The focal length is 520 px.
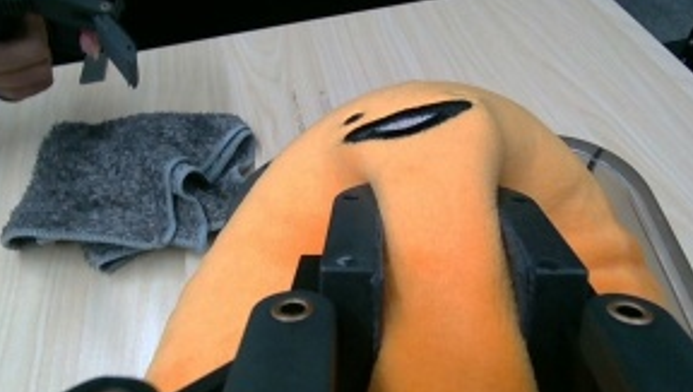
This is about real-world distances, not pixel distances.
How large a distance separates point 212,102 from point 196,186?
5.18 inches

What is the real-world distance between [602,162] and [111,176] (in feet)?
0.98

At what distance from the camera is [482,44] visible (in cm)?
48.5

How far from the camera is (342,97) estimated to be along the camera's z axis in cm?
45.1

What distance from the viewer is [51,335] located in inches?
12.86

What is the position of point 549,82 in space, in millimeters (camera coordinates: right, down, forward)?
(176, -98, 441)

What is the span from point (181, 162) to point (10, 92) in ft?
0.46

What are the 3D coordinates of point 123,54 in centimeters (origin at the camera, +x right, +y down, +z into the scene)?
(-12.8, -8.2, 30.8)

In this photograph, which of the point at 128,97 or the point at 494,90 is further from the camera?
the point at 128,97

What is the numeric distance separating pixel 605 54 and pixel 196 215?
38.1cm

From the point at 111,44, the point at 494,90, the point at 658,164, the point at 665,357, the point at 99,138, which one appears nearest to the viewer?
the point at 665,357

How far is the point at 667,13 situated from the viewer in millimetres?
1450

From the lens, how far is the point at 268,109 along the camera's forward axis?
447 mm

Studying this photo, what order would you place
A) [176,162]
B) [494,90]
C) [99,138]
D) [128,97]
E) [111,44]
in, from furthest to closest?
[128,97] → [494,90] → [99,138] → [176,162] → [111,44]

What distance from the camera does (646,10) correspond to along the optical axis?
1487mm

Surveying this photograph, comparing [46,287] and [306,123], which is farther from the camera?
[306,123]

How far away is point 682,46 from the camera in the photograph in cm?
143.0

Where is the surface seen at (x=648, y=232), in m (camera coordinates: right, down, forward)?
(0.113, 0.014, 0.189)

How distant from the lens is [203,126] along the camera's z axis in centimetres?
39.4

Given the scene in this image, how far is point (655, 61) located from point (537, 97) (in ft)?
0.40

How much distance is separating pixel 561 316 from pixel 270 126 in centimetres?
37.9

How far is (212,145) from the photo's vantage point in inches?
15.13

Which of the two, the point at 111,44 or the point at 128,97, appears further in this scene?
the point at 128,97
